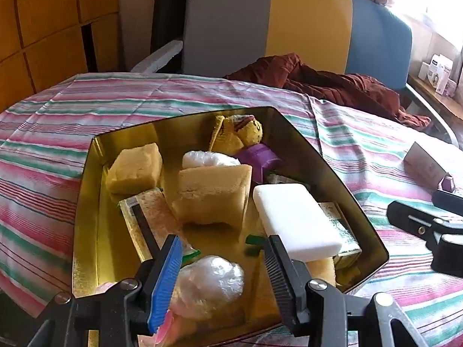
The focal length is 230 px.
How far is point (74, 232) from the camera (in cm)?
17.7
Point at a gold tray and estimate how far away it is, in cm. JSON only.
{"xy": [106, 256], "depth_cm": 21.8}
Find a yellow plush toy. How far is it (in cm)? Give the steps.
Pixel: (235, 132)
Edges: (212, 135), (262, 135)
Size in the image = 262 - 212 = 50 px
Real size ~ 6.7 cm
Distance from the camera = focal length * real size / size in the image = 230 * 6.7 / 50 = 30.8 cm
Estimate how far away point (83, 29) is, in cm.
78.9
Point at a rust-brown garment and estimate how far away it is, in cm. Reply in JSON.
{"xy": [360, 92], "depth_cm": 55.4}
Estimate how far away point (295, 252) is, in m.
0.16
